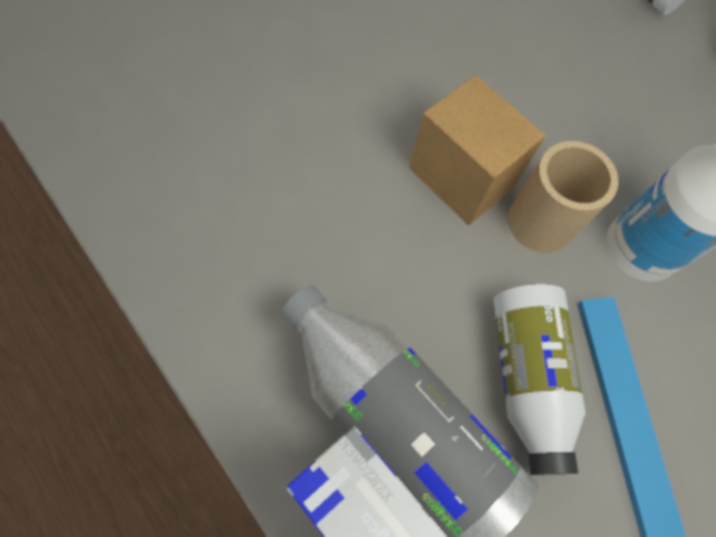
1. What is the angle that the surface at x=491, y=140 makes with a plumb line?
90°.
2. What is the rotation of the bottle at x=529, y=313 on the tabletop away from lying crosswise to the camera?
89°.
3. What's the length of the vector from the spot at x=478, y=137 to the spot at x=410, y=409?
19.4cm.
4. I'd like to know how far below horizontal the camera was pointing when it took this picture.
68°.
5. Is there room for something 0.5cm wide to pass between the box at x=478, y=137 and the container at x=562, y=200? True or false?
True.
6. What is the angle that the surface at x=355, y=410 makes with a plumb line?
49°.
